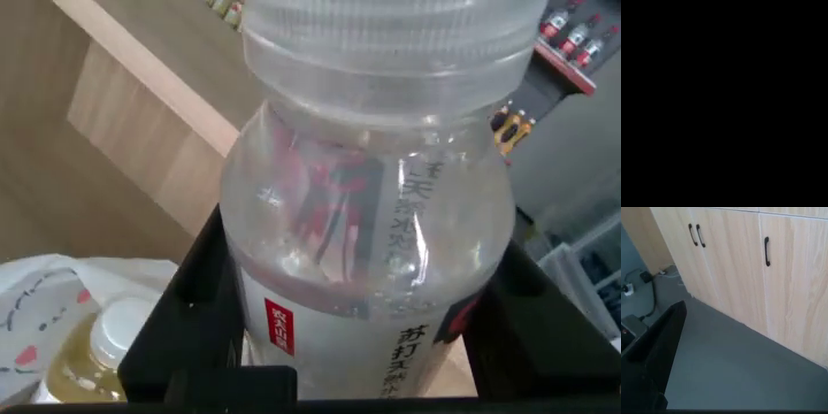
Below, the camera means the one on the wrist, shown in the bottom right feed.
The point at (720, 364) or the cabinet doors @ (804, 275): which one is nearer the camera? Answer: The cabinet doors @ (804, 275), it seems.
Which of the point at (687, 384) and the point at (802, 239) is at the greater distance from the camera? Answer: The point at (687, 384), I'd say.
How far into the scene is the point at (723, 396), counting from the camera? (Unit: cm) A rough figure will do. Answer: I'd estimate 98 cm.
